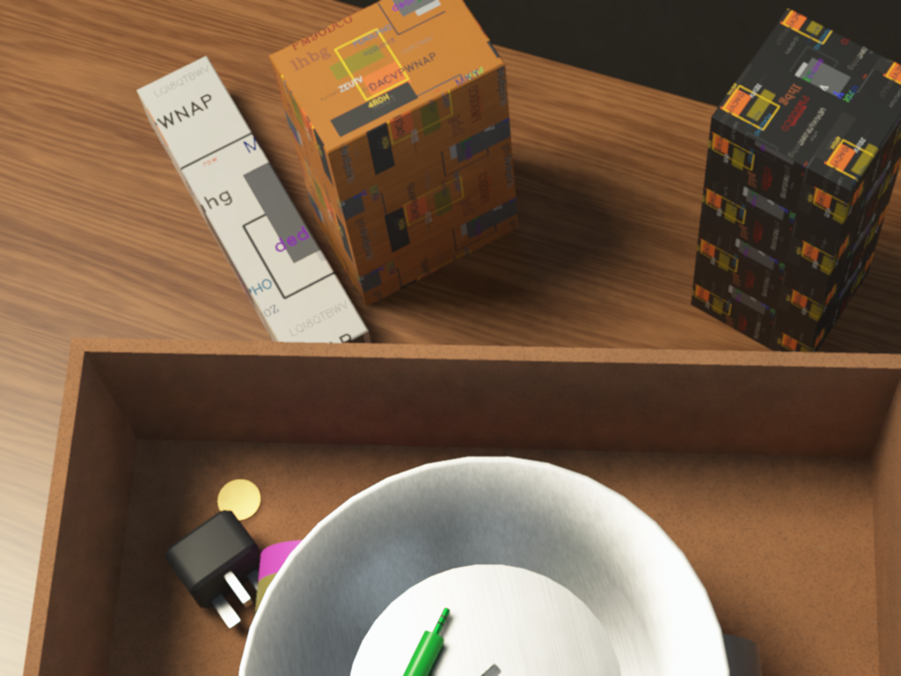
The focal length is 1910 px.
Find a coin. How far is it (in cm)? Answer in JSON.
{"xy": [240, 498], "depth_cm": 99.9}
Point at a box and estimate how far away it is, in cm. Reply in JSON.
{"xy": [401, 138], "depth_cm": 91.3}
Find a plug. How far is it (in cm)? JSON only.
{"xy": [427, 649], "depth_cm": 87.2}
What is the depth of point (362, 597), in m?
0.892
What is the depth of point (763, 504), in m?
0.980
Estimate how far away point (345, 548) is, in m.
0.895
